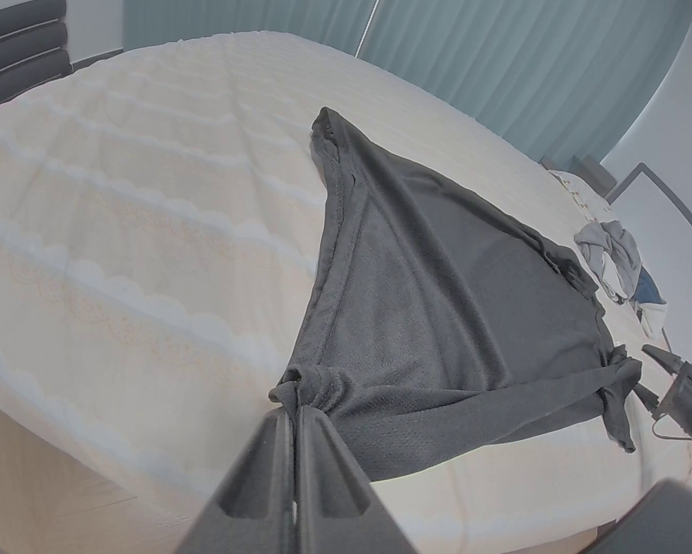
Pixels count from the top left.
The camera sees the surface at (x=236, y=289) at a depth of 6 inches.
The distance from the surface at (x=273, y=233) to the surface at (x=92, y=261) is 5 inches.
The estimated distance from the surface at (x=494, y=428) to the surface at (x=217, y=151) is 13 inches.
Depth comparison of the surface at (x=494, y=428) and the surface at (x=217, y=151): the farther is the surface at (x=217, y=151).
